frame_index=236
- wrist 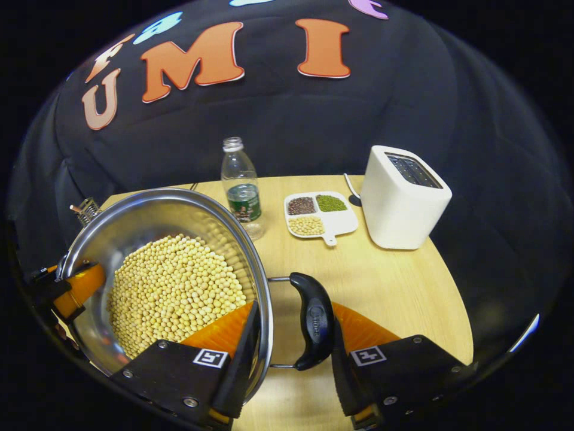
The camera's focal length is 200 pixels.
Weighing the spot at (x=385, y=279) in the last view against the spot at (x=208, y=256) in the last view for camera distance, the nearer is the spot at (x=208, y=256) in the last view.
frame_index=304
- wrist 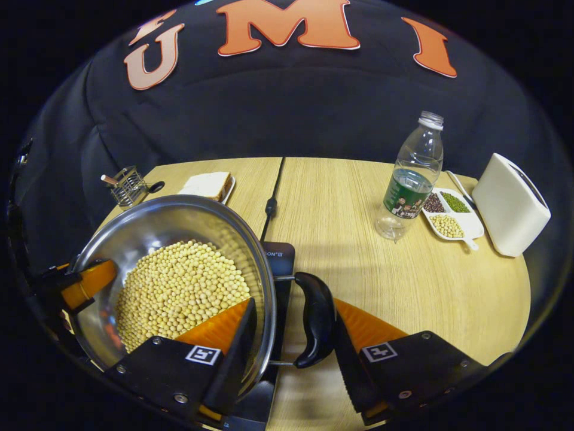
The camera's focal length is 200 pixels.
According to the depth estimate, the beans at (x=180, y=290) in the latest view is 17.3 centimeters from the camera.
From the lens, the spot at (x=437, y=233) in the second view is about 25.3 centimeters away.
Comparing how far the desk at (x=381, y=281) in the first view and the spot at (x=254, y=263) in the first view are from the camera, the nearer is the spot at (x=254, y=263) in the first view.
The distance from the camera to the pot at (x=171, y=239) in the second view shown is 21.9 centimeters.
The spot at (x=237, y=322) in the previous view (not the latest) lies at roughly 9.8 centimeters from the camera.
